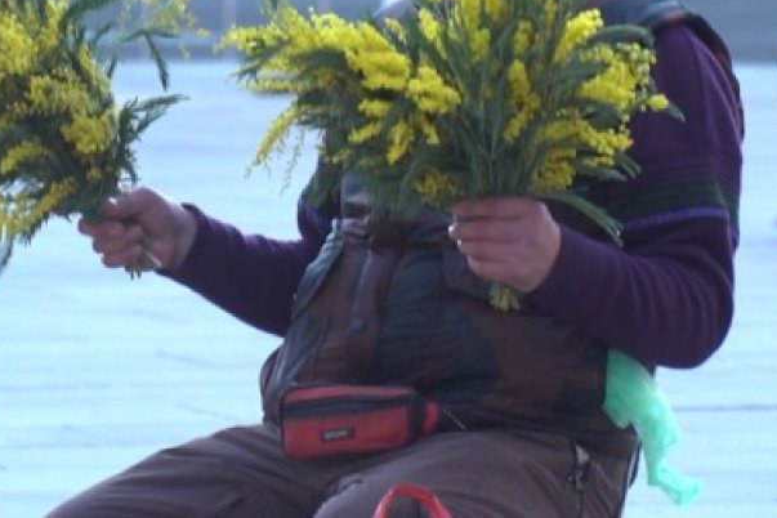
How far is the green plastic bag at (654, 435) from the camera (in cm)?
751.2
